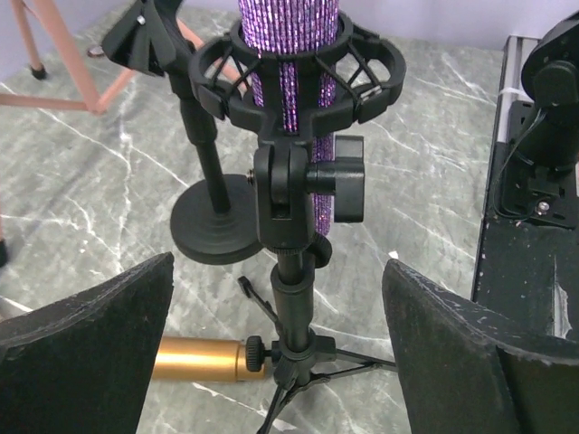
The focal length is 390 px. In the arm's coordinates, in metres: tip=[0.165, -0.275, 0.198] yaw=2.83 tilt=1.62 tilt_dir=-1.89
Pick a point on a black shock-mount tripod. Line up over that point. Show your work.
Black shock-mount tripod: pixel (287, 178)
Where the gripper would land: (277, 265)
Error right in the image ≈ 0.006 m
Error up in the image ≈ 0.004 m
Image right, in the arm's axes = (cos(yaw), sin(yaw)) = (cos(2.83), sin(2.83)) = (-0.952, 0.307)
Image up, in the arm's axes = (-sin(yaw), cos(yaw)) = (-0.307, -0.952)
Move = error right × image right + error up × image up = 0.006 × (-0.952, 0.307) + 0.004 × (-0.307, -0.952) = (-0.007, -0.002) m
Goal = tip + move = (0.165, -0.275) + (-0.007, -0.002) = (0.158, -0.277) m
Length of the move = √((-0.007)² + (-0.002)²) = 0.007 m
Lined up already (within 0.02 m)? 0.007 < 0.02, so yes
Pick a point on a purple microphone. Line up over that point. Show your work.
Purple microphone: pixel (289, 26)
Where the gripper would land: (277, 265)
Error right in the image ≈ 0.007 m
Error up in the image ≈ 0.069 m
Image right, in the arm's axes = (cos(yaw), sin(yaw)) = (cos(2.83), sin(2.83)) = (-0.952, 0.307)
Image up, in the arm's axes = (-sin(yaw), cos(yaw)) = (-0.307, -0.952)
Move = error right × image right + error up × image up = 0.007 × (-0.952, 0.307) + 0.069 × (-0.307, -0.952) = (-0.028, -0.064) m
Goal = tip + move = (0.165, -0.275) + (-0.028, -0.064) = (0.137, -0.339) m
Length of the move = √((-0.028)² + (-0.064)²) = 0.070 m
Lined up already (within 0.02 m)? 0.070 ≥ 0.02, so no
